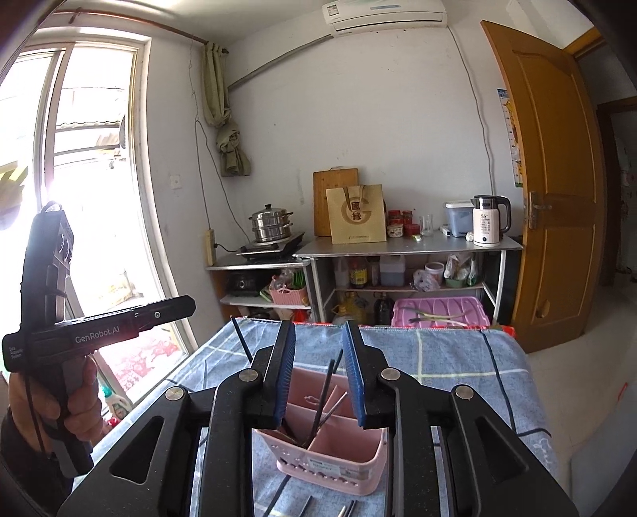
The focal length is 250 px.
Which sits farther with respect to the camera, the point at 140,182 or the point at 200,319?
the point at 200,319

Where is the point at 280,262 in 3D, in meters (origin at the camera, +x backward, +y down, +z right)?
(-1.319, -0.024, -0.197)

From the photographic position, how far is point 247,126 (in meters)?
1.59

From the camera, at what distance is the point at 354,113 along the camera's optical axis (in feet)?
4.43

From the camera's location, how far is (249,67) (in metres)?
1.38

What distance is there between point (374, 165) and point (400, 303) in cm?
87.7

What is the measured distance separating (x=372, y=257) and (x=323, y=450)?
136.6cm

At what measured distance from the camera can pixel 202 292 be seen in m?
1.47

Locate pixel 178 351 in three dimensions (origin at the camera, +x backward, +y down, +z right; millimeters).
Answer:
(-1661, 676, -1103)

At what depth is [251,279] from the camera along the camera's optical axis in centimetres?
156.5

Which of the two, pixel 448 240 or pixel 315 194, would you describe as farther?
pixel 315 194

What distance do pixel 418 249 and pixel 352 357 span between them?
112.4 cm

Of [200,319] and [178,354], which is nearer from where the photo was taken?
[200,319]

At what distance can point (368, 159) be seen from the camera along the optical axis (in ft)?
4.70

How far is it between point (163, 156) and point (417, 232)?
158.9 centimetres

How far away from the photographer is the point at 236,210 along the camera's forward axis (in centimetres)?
176.2

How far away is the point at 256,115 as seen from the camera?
5.047 feet
